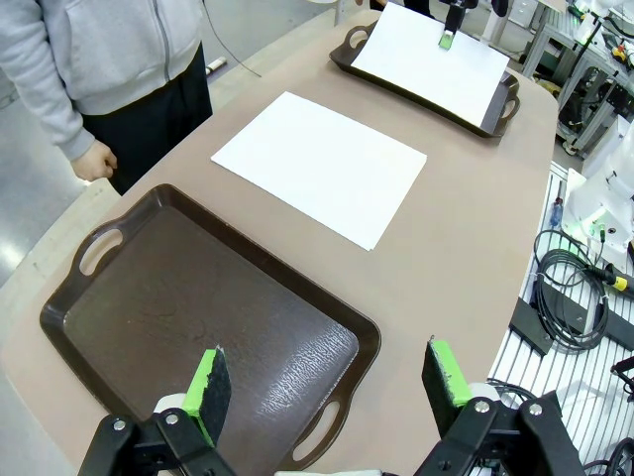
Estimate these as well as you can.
Prompt: what depth is the surface at column 154, row 126 at
Response: From where the picture was taken, the surface at column 154, row 126 is about 68.9 centimetres away.

Prompt: What distance is the surface at column 513, row 431 from the camera at?
Response: The depth of the surface at column 513, row 431 is 8.2 centimetres.

Prompt: Work out how far the surface at column 346, row 26 is from the camera's viewpoint.
Response: Seen from the camera, the surface at column 346, row 26 lies at a depth of 80.0 centimetres.

Prompt: Could you estimate how far the surface at column 328, row 372 is from the camera?
Response: The surface at column 328, row 372 appears at a camera distance of 40.9 centimetres.

Prompt: What's the camera depth reading for the surface at column 38, row 63?
Response: The camera sees the surface at column 38, row 63 at a depth of 41.5 centimetres.

